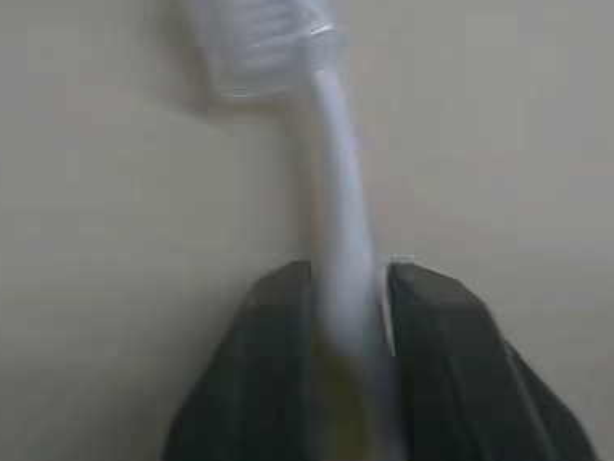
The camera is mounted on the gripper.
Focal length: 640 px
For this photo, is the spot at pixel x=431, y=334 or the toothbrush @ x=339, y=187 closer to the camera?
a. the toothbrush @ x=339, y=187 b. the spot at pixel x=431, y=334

b

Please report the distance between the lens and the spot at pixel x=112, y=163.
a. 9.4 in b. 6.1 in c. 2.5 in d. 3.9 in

d

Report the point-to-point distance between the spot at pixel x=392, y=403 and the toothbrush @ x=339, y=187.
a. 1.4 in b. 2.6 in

a

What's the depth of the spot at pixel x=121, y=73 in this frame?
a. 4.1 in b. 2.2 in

a

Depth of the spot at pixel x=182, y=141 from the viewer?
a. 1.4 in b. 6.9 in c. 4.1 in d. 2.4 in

c

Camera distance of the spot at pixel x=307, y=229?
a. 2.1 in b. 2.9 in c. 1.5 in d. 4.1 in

d

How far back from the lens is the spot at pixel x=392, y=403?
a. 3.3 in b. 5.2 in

a

